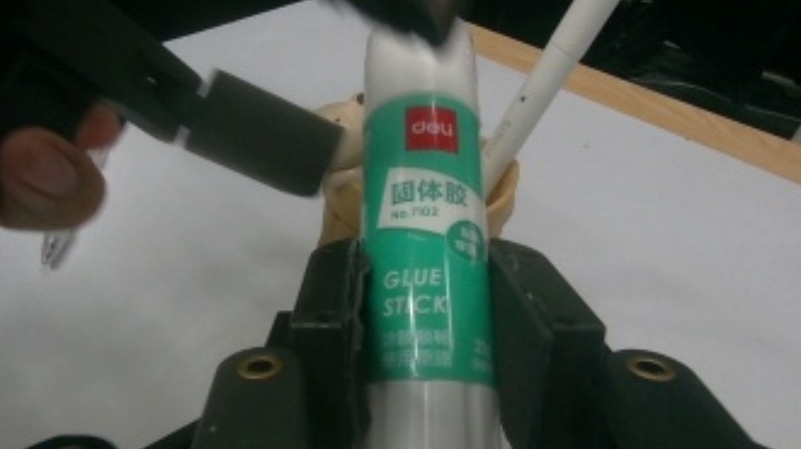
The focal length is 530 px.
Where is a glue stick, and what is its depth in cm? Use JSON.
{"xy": [430, 440], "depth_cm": 7.3}
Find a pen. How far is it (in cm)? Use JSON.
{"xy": [595, 3], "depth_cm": 16.8}
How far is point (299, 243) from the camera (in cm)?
28.9
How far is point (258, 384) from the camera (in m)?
0.062
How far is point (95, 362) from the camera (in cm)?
23.3
